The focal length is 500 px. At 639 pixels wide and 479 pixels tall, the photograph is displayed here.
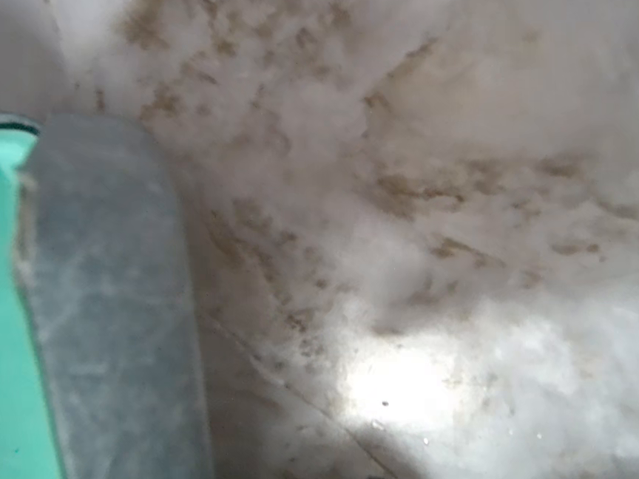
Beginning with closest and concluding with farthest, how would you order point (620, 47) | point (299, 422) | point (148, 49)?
point (620, 47) < point (148, 49) < point (299, 422)

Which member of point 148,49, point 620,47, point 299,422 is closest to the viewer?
point 620,47

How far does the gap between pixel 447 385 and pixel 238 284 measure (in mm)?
55

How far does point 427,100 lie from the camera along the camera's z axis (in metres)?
0.098

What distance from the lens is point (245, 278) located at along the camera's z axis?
12.1 centimetres

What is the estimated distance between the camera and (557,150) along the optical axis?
0.096 metres

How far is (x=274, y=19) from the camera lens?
100 mm

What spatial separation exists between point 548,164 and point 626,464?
2.88 inches

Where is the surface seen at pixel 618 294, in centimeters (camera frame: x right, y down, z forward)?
(6.5, 1.1, 10.2)

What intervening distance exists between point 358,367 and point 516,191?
0.054 meters

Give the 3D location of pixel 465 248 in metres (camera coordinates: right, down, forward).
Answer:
(0.032, 0.002, 0.107)

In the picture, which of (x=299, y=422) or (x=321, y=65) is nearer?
(x=321, y=65)

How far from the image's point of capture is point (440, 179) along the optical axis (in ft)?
0.337

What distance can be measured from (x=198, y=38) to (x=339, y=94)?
31 mm

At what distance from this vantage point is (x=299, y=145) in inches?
4.22

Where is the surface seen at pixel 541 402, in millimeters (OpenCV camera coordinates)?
(53, 36, 115)

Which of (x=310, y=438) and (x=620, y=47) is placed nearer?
(x=620, y=47)

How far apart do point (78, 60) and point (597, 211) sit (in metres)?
0.114

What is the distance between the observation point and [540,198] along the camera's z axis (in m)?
0.099

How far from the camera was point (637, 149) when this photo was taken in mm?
92

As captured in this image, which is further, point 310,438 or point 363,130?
point 310,438

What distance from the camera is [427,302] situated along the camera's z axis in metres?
0.113
